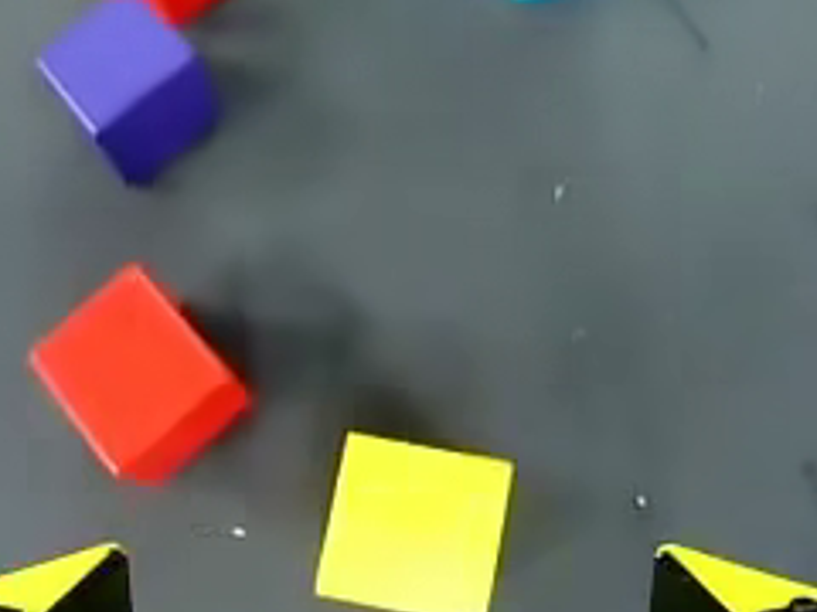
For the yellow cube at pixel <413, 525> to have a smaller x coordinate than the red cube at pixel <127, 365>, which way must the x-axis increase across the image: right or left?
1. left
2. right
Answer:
1
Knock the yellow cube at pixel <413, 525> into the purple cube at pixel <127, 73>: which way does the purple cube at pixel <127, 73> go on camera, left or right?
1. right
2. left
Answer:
2
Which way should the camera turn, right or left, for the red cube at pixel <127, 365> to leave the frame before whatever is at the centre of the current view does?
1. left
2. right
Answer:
2
